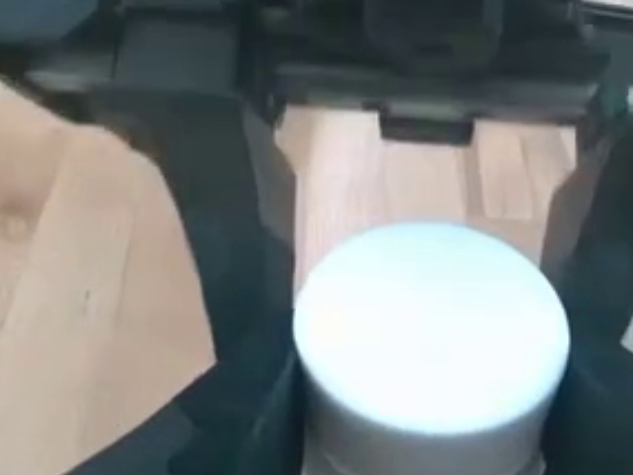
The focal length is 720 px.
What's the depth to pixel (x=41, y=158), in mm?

Approximately 408 millimetres.

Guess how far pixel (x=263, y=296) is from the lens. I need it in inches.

It's 5.5 inches away.

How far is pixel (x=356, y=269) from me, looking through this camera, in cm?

Looks like 10.0 centimetres.

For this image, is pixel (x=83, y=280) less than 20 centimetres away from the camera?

No

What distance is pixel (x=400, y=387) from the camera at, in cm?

8.7 centimetres.

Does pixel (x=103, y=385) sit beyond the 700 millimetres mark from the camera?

No

